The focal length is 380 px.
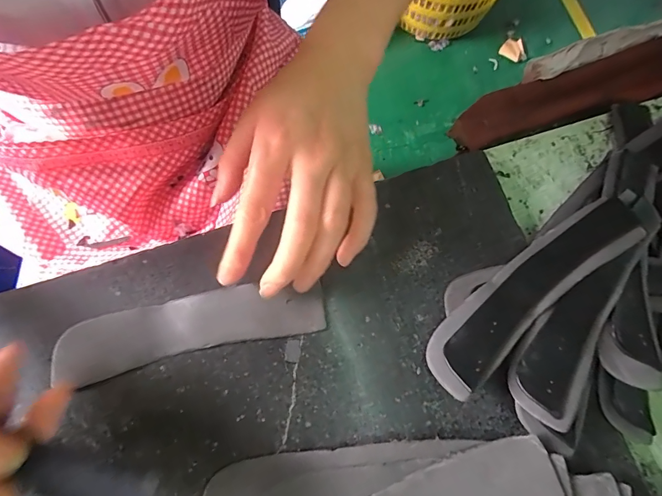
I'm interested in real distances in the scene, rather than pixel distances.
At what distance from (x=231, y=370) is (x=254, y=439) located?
4.3 centimetres

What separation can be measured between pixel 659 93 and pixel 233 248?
38.8cm

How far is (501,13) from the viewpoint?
1259mm

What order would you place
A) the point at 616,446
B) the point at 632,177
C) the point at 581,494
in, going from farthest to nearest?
the point at 632,177 > the point at 616,446 > the point at 581,494

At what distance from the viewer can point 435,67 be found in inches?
48.05

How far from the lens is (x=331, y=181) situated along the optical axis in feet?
0.720

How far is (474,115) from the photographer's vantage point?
0.333m

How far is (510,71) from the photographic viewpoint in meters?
1.203

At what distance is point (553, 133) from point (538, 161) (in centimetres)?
2.9

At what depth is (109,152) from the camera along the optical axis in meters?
0.343

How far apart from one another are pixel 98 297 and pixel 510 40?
1408 millimetres

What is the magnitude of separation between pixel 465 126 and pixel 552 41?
3.944 ft

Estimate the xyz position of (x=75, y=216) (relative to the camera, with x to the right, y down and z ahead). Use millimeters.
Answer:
(-272, -33, 409)

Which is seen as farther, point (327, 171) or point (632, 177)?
point (632, 177)

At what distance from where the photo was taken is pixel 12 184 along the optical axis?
40.9 centimetres

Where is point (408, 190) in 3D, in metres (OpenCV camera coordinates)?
(0.055, -0.041, 0.273)

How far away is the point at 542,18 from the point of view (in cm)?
125.1

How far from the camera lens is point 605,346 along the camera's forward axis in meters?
0.236

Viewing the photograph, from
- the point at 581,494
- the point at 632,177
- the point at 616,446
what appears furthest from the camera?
the point at 632,177

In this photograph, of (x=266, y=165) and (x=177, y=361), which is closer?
(x=266, y=165)

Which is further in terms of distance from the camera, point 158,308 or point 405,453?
point 158,308

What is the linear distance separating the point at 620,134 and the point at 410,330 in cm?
24.1

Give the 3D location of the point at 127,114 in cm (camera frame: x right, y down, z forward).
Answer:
(-17.3, -11.3, 32.5)
